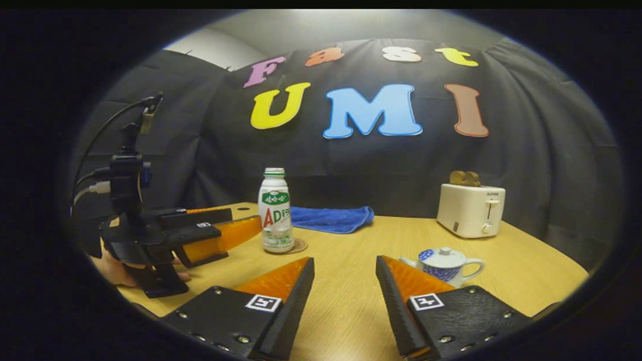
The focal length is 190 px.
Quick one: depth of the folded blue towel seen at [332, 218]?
Maybe 52.0 cm.
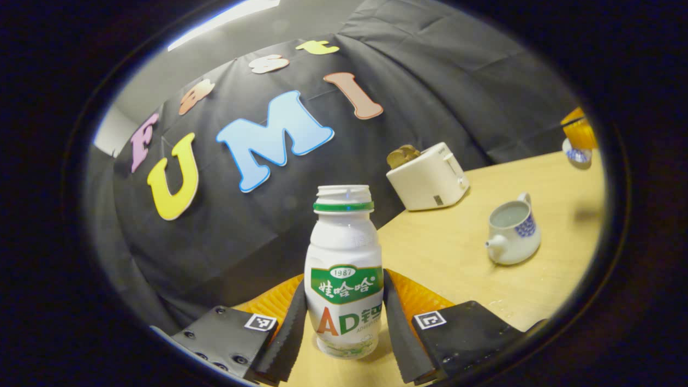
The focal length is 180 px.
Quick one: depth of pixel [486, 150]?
Maybe 52.2 cm.
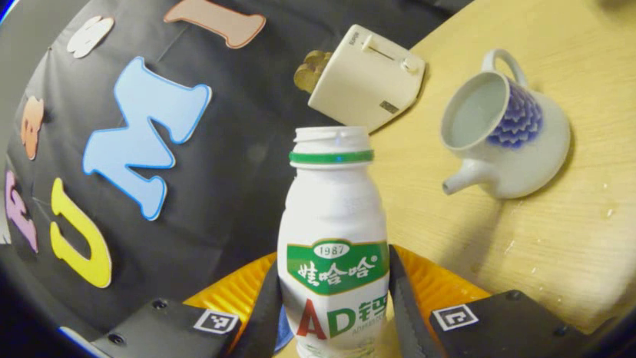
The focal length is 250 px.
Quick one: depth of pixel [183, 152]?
Maybe 49.7 cm.
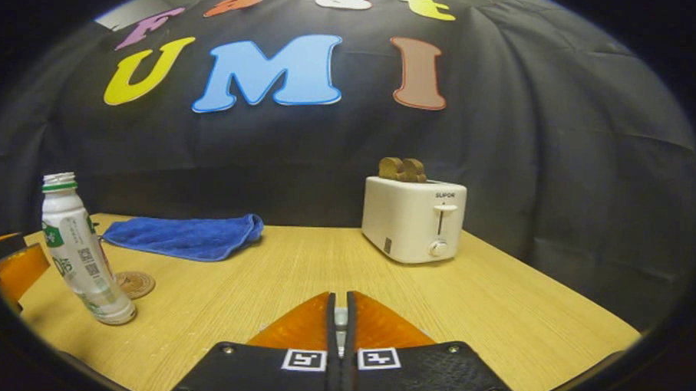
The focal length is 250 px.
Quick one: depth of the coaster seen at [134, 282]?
Maybe 21.7 cm.
